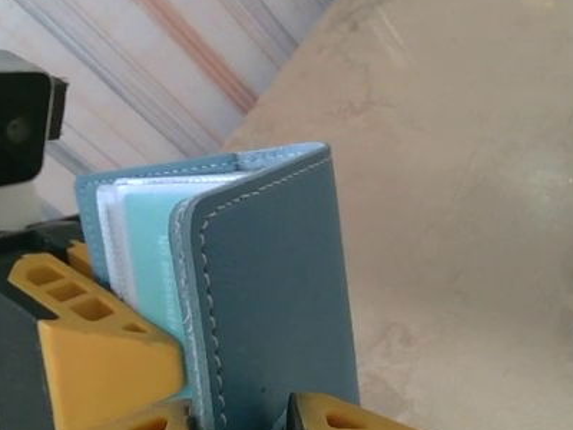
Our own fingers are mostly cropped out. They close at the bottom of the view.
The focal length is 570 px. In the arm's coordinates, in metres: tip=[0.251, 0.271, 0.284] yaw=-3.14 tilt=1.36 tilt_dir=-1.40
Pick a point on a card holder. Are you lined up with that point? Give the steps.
Card holder: at (255, 241)
Going straight down, the gripper lands at: (248, 420)
Gap right in the image ≈ 0.015 m
Gap up in the image ≈ 0.019 m
Image right, in the arm's axes = (cos(yaw), sin(yaw)) = (cos(-3.14), sin(-3.14)) = (-1.000, -0.002)
Image up, in the arm's axes = (-sin(yaw), cos(yaw)) = (0.002, -1.000)
Move = gap right × image right + gap up × image up = 0.015 × (-1.000, -0.002) + 0.019 × (0.002, -1.000) = (-0.015, -0.019) m
New position = tip + move = (0.251, 0.271) + (-0.015, -0.019) = (0.236, 0.252) m
Distance to move = √((-0.015)² + (-0.019)²) = 0.024 m
Lined up (within 0.02 m)? 0.024 ≥ 0.02, so no
